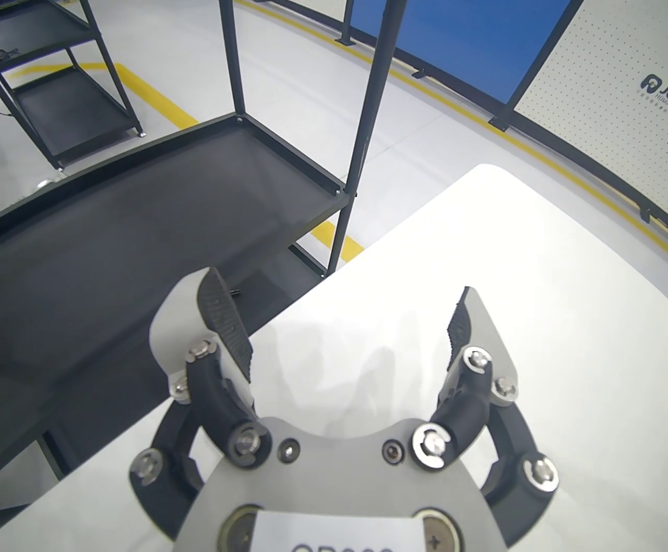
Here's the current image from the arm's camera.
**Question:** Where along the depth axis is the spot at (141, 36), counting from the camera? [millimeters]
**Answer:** 1389mm

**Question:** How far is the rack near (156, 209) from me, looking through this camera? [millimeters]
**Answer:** 447mm

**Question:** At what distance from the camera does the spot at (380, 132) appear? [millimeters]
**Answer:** 1371mm

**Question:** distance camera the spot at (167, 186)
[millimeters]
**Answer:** 475mm

